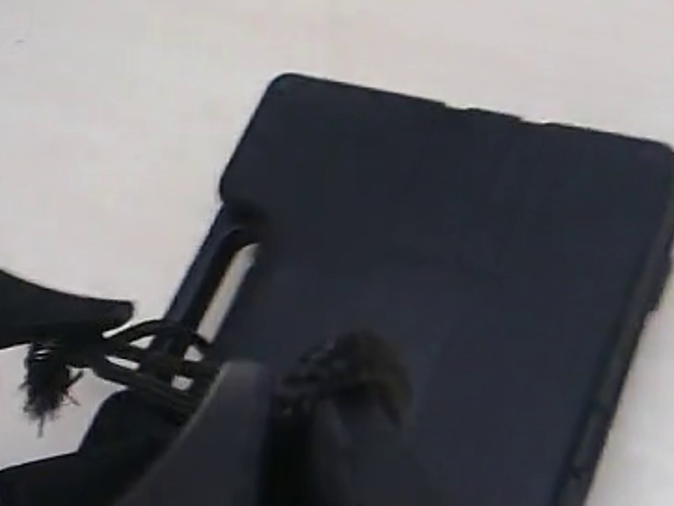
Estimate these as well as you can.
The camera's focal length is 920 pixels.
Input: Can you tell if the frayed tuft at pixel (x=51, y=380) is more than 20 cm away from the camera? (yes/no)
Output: yes
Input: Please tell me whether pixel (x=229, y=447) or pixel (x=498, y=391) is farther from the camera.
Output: pixel (x=498, y=391)
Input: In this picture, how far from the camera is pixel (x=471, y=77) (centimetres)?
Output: 52.7
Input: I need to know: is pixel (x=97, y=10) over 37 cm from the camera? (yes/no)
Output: yes
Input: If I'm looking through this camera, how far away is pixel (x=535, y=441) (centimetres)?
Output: 37.8
